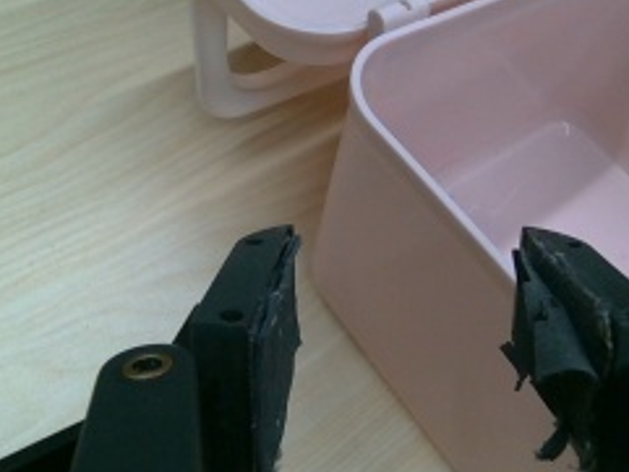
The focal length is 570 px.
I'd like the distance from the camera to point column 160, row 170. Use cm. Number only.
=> 28.8
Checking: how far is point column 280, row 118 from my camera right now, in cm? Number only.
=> 31.5
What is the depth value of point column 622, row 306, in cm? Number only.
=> 7.6
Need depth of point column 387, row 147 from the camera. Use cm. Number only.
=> 15.4
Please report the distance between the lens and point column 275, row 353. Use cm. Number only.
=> 8.7
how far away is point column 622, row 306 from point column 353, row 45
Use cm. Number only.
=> 13.5
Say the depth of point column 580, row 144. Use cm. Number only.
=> 33.8
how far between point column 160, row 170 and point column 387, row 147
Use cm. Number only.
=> 16.5
